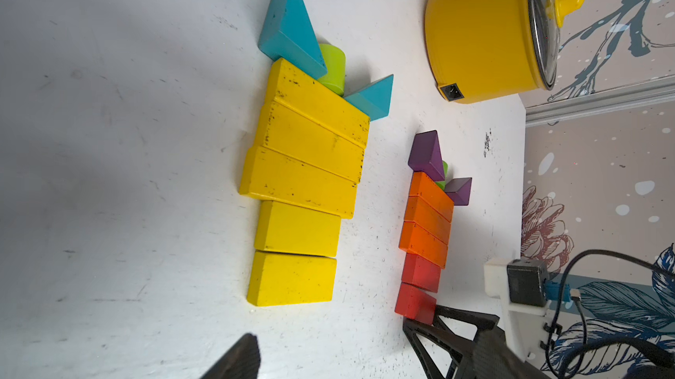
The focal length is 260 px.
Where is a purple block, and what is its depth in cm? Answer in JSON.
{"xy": [424, 161], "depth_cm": 29.6}
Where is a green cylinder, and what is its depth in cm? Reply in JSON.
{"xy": [335, 58], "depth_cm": 20.8}
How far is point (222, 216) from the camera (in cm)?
16.1
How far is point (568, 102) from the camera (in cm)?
73.6
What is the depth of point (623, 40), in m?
0.551
